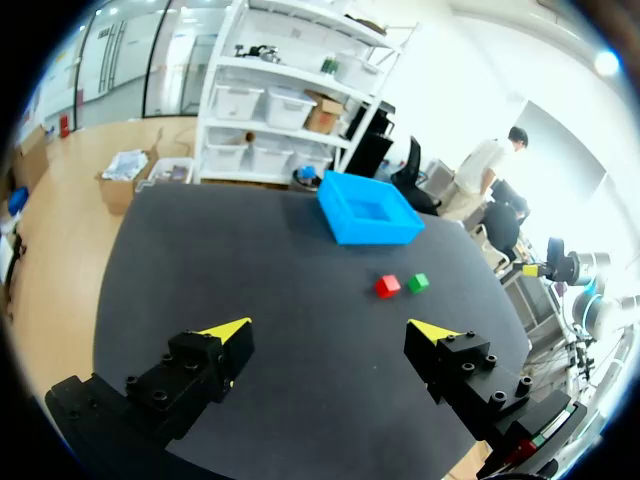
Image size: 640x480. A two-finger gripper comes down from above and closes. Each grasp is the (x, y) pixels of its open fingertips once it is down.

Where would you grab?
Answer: [[378, 275], [390, 304]]

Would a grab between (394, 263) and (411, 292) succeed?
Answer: No

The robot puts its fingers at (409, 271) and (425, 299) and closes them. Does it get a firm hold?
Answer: Yes

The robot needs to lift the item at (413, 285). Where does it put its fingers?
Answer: [[409, 275], [421, 297]]

